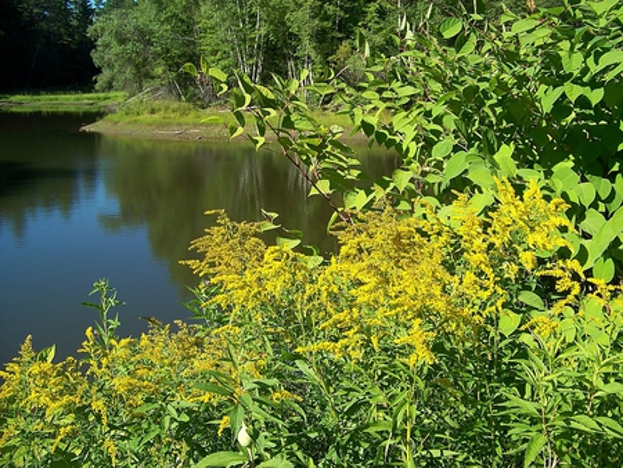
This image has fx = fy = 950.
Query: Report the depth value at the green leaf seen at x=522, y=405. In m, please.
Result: Roughly 2.366m.
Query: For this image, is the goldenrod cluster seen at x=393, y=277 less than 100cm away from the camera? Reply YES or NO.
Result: NO
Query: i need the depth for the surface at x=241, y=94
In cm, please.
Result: Maybe 255.2cm.
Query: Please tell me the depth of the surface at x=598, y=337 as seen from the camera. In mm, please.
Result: Approximately 2423mm.
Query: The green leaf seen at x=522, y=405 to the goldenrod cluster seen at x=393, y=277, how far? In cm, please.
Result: Approximately 44.9cm.
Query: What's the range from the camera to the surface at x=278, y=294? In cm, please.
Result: Roughly 244.1cm.
